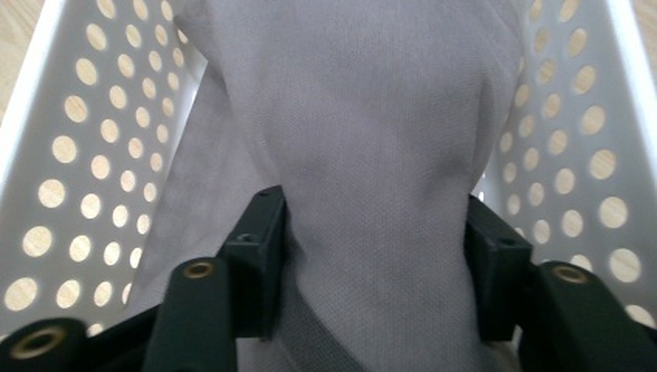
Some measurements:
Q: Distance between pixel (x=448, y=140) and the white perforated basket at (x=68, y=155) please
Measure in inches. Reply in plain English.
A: That's roughly 4.5in.
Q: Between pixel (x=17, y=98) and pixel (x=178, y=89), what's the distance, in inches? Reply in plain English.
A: Close to 3.2in.
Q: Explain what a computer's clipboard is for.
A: It temporarily holds copied or cut data so that it can be pasted somewhere else.
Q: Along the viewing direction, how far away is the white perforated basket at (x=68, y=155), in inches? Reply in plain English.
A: The depth is 4.2in.
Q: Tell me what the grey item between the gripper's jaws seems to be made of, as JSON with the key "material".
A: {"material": "fabric"}
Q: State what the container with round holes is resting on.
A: It is resting on a light, wood-look surface.
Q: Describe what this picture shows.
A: A black two-jawed gripper is positioned around a bunched grey cloth inside a white basket with round holes, which sits on a light wood-look surface.
